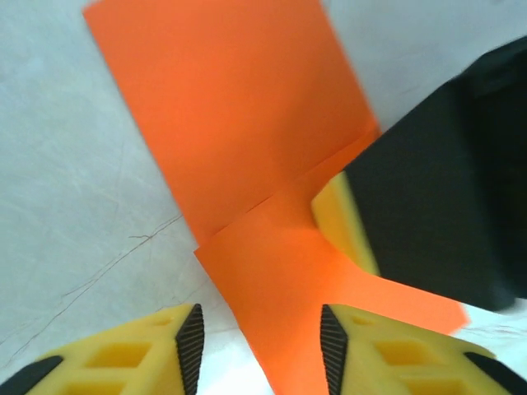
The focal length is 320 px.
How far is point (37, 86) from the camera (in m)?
0.121
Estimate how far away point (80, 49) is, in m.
0.125
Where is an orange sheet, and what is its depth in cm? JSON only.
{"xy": [240, 90], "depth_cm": 13.5}
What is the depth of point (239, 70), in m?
0.135
